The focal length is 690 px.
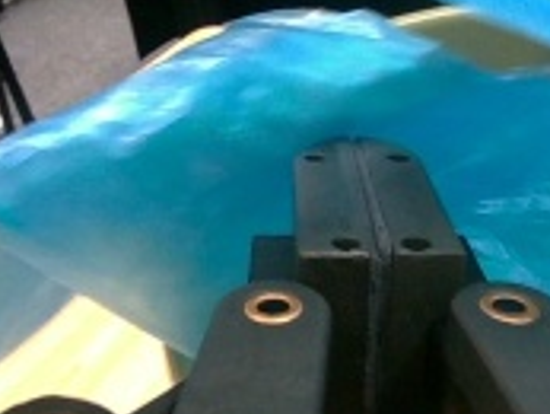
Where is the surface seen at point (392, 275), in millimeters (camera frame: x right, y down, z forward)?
(13, 8, 79)

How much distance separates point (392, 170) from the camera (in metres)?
0.10

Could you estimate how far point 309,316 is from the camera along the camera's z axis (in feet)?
0.24

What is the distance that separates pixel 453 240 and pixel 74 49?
217.7 cm

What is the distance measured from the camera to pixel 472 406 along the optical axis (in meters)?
0.07

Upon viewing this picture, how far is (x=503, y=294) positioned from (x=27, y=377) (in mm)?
359

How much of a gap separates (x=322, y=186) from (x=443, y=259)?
0.02 meters

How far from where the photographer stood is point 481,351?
2.66 inches

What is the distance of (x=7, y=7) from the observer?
241.6cm

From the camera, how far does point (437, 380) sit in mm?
82

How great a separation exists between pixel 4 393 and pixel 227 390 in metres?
0.36

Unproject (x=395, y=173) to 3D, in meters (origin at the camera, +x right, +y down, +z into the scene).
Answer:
(0.018, -0.005, 0.100)

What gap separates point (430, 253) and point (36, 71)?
6.924ft

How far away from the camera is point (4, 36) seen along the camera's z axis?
7.325 feet

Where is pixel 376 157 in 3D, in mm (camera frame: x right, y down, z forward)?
(16, -8, 109)

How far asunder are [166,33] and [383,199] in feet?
4.99

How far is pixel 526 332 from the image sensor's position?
7.0 centimetres

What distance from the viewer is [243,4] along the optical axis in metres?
1.43
